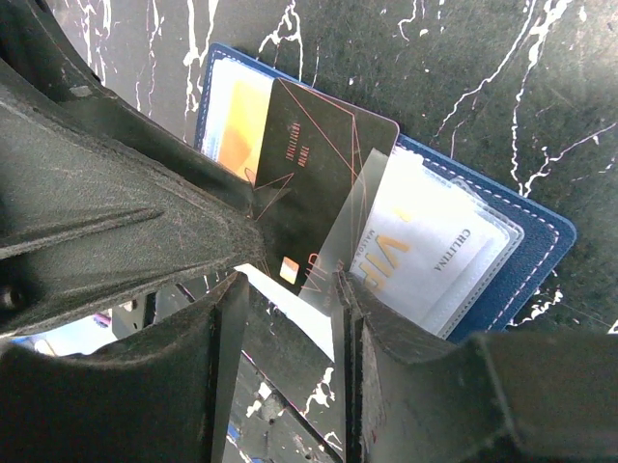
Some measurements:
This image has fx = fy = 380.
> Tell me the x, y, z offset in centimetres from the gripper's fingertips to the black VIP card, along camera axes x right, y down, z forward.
(1.2, -5.3, -0.7)
